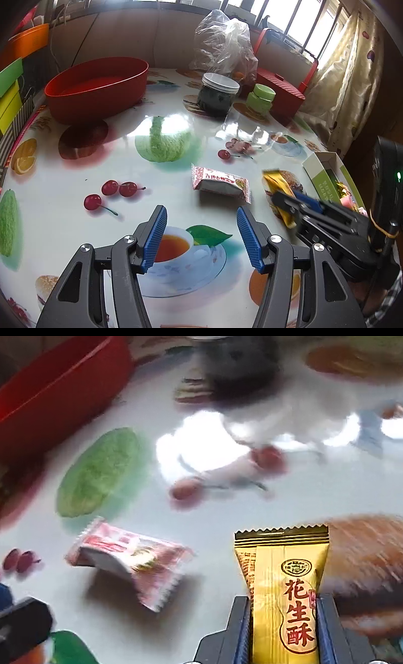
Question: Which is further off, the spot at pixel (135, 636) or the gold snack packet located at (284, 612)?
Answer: the spot at pixel (135, 636)

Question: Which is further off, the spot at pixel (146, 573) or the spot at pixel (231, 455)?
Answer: the spot at pixel (231, 455)

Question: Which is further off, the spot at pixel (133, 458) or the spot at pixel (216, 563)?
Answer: the spot at pixel (133, 458)

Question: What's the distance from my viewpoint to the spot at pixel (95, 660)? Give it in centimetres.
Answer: approximately 14.6 cm

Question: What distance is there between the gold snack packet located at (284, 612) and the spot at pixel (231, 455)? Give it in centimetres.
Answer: approximately 11.8 cm

